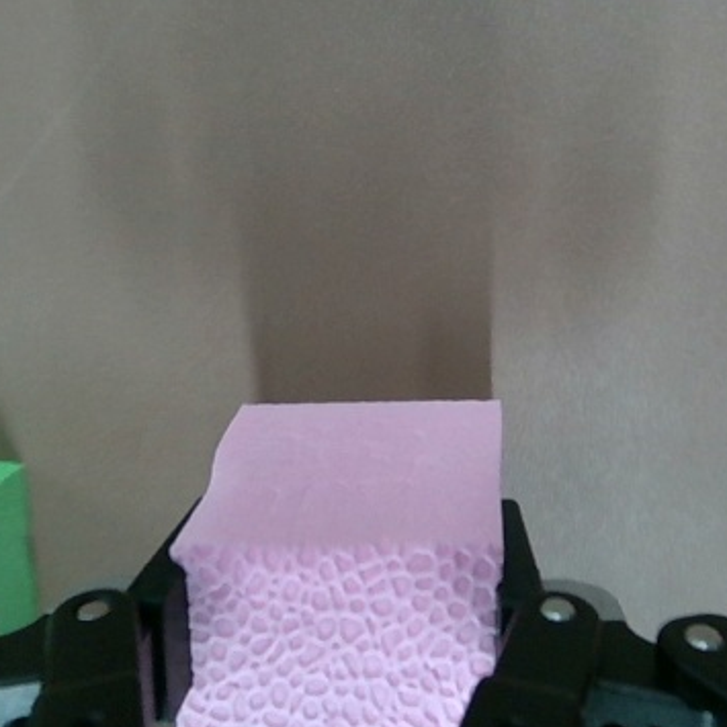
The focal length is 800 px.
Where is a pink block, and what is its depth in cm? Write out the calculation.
Location: (340, 545)
Edges: (187, 576), (498, 576)
Apparent size = 498 − 187 = 311 px
Real size ≈ 5.2 cm
Distance from the camera = focal length × real size / apparent size = 800 × 5.2 / 311 = 13.4 cm
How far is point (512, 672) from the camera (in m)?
0.10
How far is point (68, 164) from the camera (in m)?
0.21
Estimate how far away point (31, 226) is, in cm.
21.6
